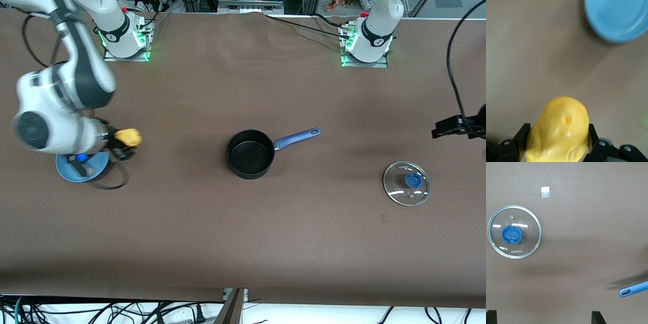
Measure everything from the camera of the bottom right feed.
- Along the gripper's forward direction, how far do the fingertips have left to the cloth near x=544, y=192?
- Approx. 35 cm
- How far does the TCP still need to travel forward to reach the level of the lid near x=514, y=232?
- Approx. 32 cm
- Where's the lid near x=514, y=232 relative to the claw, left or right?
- Left
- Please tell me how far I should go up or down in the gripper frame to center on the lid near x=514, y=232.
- Up 10 cm
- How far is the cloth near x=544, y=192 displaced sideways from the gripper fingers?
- Left 2 cm
